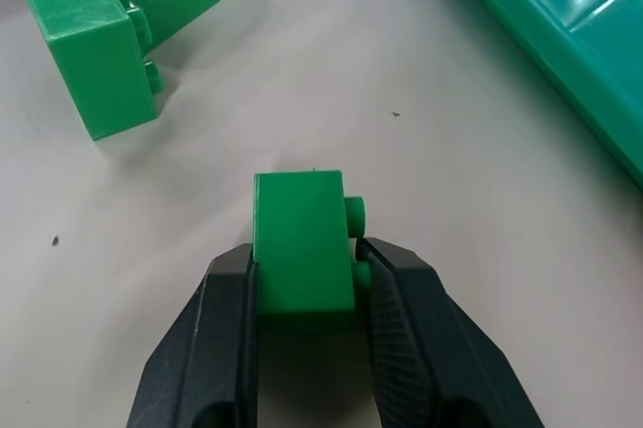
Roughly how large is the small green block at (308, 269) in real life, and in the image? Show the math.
True size ≈ 3.2 cm
Opposite edges: (308, 172), (308, 330)
Apparent size = 330 - 172 = 158 px
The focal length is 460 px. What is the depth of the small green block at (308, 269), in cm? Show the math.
Depth = focal length * true size / apparent size = 460 * 3.2 / 158 = 9.3 cm
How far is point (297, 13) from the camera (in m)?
0.159
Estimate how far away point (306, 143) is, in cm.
13.1
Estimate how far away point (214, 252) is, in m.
0.113
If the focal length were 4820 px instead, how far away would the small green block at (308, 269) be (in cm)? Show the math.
Depth = focal length * true size / apparent size = 4820 * 3.2 / 158 = 97.6 cm
